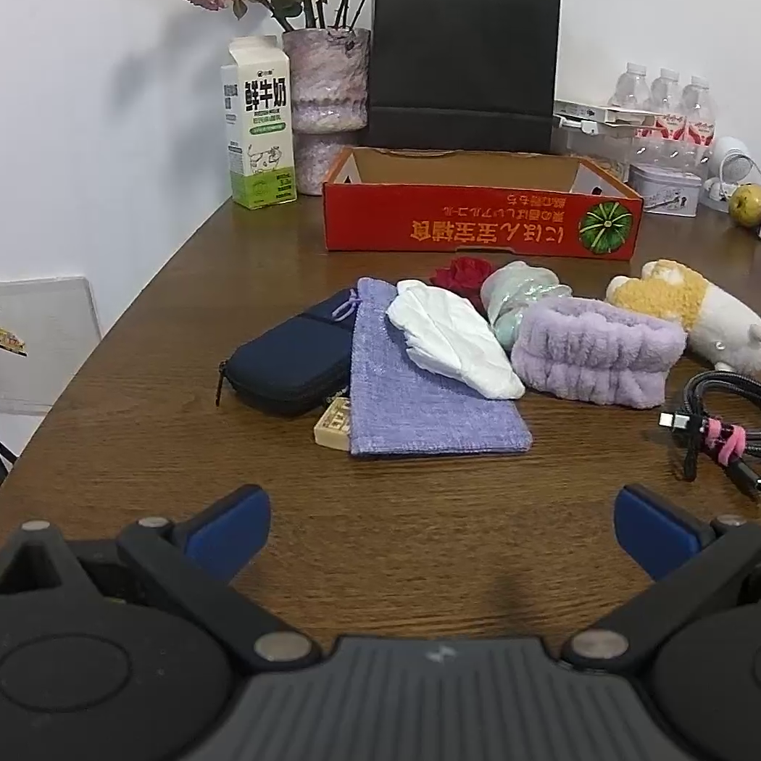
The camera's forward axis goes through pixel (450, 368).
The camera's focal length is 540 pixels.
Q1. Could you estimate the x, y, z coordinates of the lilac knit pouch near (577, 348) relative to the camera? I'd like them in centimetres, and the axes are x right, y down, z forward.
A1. (7.8, -0.4, 30.8)

